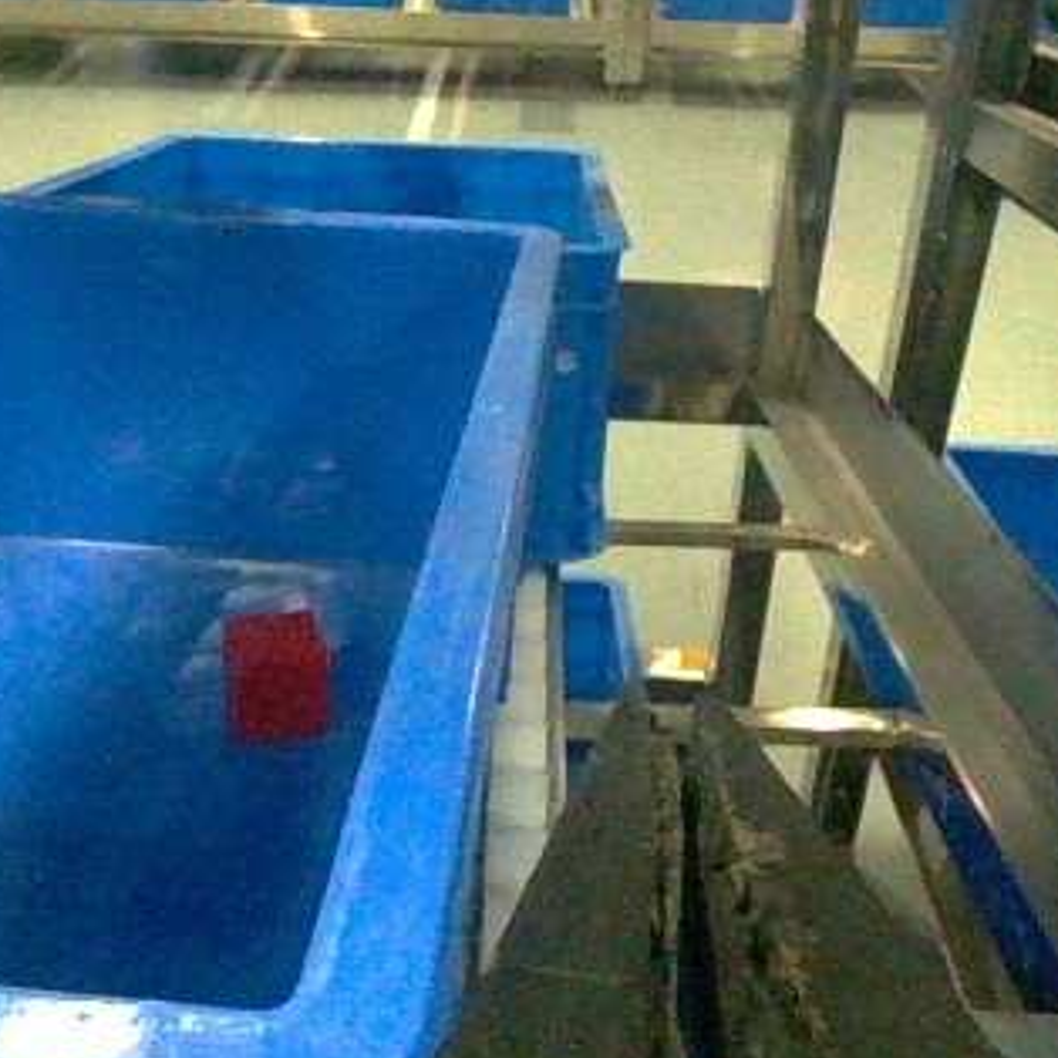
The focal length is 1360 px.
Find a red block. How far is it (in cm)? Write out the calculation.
Pixel: (271, 651)
Opposite edges: (274, 616), (284, 740)
Size in the image = sqrt((284 - 274)^2 + (740 - 616)^2) = 124 px
Physical size: about 4.8 cm
Depth = focal length * physical size / size in the image = 1360 * 4.8 / 124 = 52.6 cm
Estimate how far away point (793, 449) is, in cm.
89.7
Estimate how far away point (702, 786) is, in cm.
8.9
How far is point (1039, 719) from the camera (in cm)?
56.1
